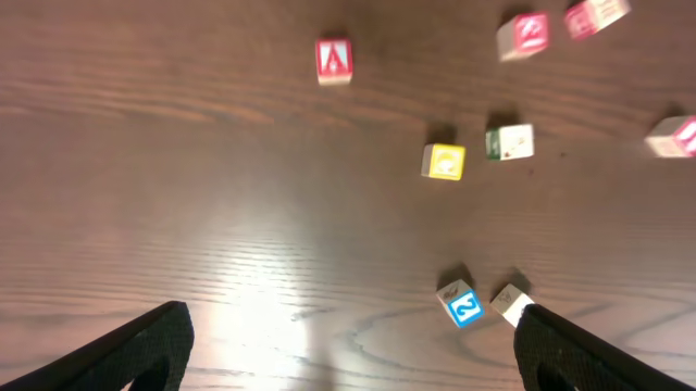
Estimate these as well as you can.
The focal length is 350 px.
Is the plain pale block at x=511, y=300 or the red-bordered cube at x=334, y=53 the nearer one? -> the red-bordered cube
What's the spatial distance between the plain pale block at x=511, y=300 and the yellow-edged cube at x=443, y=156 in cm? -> 16 cm
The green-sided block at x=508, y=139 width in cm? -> 3 cm
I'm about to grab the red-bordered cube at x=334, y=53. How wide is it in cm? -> 3 cm
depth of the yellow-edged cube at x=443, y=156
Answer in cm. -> 32 cm
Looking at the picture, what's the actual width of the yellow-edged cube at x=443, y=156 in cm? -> 4 cm
